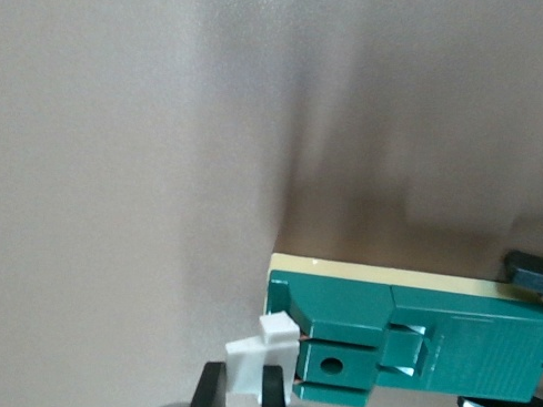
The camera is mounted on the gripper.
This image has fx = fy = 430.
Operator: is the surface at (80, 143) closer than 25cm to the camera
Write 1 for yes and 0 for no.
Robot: 1
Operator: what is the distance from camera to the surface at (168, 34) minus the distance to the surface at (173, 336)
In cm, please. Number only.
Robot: -4.9
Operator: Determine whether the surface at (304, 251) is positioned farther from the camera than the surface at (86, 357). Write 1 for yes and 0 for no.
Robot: 0
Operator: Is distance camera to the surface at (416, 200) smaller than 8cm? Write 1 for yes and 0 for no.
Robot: 0
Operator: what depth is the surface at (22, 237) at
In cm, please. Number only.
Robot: 20.6
